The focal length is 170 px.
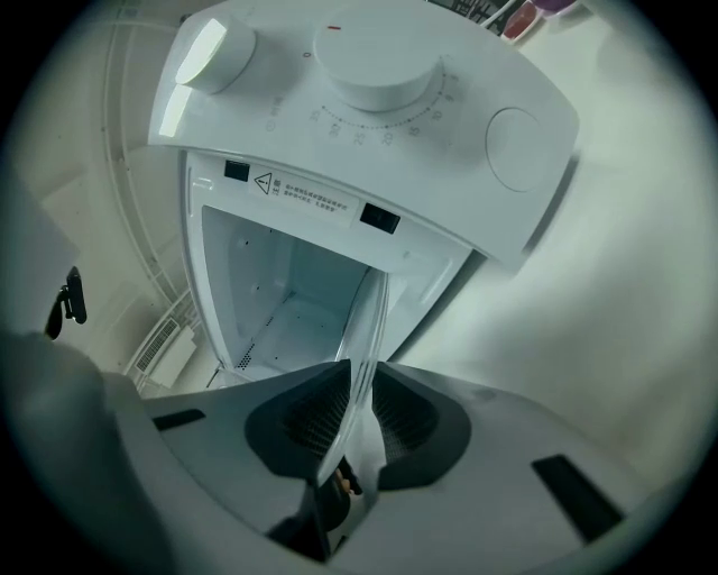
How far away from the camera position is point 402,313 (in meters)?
0.130

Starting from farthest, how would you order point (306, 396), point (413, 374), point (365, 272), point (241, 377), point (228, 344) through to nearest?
1. point (365, 272)
2. point (241, 377)
3. point (228, 344)
4. point (413, 374)
5. point (306, 396)

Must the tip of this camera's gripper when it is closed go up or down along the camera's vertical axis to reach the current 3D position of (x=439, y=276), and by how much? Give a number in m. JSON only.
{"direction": "up", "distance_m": 0.056}

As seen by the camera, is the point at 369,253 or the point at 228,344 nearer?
the point at 369,253

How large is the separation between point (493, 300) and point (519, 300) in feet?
0.064

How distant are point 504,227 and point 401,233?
0.055 metres

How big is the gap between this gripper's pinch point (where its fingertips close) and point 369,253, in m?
0.072

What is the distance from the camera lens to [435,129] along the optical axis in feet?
0.146

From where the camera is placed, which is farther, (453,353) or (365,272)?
(365,272)

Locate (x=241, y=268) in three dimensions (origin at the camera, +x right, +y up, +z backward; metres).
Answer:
(-0.168, 0.017, -0.206)

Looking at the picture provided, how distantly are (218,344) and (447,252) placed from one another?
305mm

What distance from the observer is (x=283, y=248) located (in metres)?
0.330

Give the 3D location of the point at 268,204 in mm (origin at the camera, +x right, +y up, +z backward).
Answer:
(-60, 49, -95)

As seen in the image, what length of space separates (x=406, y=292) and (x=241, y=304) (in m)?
0.246

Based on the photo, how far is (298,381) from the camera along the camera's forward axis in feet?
0.235

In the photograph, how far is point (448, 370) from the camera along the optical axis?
0.360 ft

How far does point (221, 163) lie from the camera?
0.080 metres

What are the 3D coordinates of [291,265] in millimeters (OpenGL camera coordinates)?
(-169, 37, -381)

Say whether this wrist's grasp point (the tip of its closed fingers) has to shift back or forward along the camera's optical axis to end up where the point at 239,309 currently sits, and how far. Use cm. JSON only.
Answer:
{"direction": "forward", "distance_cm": 11.5}

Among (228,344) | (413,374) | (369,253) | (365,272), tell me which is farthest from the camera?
(365,272)

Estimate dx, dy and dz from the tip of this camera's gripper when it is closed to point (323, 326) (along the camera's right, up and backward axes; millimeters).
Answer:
(-91, -61, -307)

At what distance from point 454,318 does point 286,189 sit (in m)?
0.150

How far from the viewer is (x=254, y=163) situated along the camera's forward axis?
0.264ft

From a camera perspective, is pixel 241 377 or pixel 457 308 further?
pixel 241 377

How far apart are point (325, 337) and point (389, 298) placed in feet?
1.006

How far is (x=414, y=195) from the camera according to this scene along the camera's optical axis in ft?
0.197

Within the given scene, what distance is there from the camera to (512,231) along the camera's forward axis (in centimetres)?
6.0
